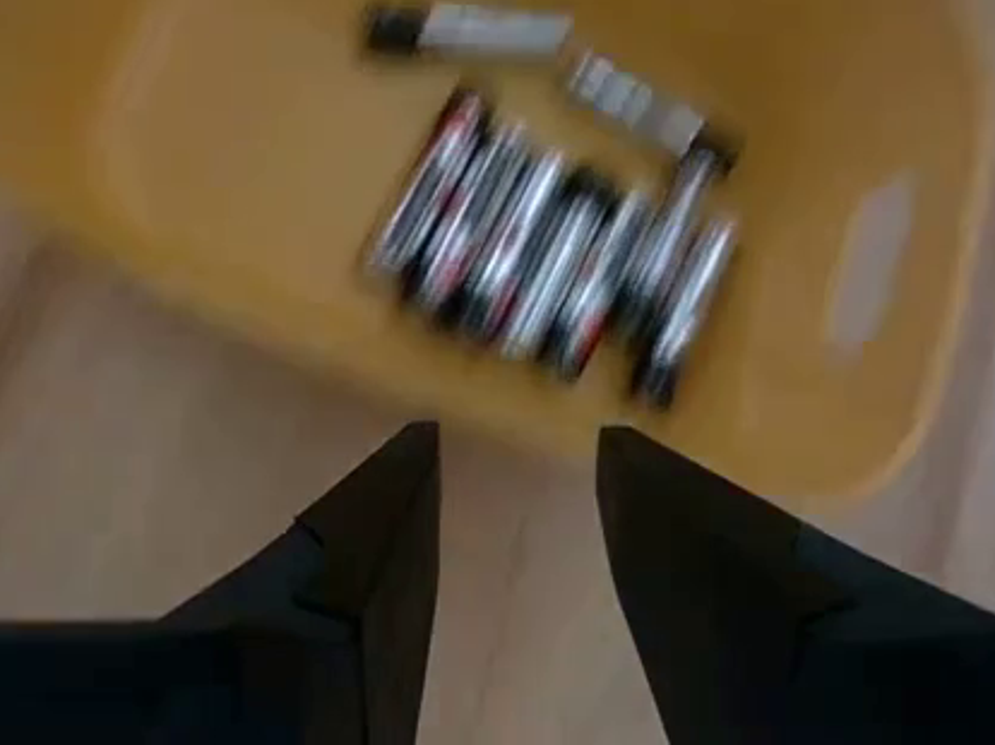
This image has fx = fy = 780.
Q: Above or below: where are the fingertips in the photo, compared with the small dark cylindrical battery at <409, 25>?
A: below
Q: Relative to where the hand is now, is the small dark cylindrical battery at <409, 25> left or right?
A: left
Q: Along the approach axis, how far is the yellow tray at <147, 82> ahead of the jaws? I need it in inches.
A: 2.5 in
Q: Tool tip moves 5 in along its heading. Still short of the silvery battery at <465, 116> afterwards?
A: no
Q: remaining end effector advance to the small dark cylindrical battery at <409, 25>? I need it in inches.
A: 3.2 in
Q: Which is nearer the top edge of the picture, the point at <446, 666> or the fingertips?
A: the fingertips
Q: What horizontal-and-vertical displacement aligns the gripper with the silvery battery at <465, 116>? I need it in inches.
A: 0.2 in to the left, then 1.6 in up
